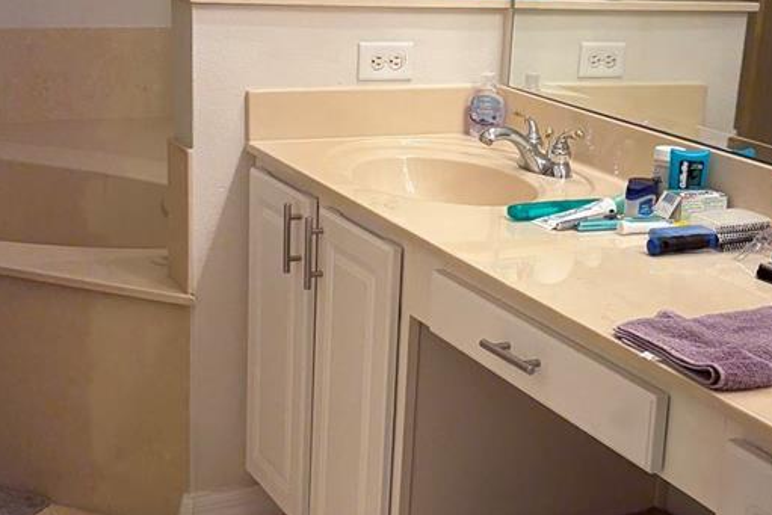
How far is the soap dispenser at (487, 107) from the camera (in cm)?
274.9
